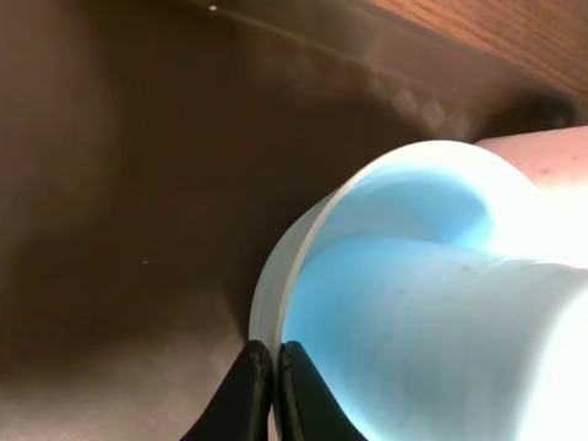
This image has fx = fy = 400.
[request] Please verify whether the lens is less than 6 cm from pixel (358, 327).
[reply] No
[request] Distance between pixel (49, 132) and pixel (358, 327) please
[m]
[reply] About 0.107 m apart.
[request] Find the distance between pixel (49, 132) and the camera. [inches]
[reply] Maybe 4.3 in.
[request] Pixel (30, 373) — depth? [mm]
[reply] 105 mm from the camera.
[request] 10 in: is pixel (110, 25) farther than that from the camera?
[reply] No
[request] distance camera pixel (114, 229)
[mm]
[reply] About 118 mm.
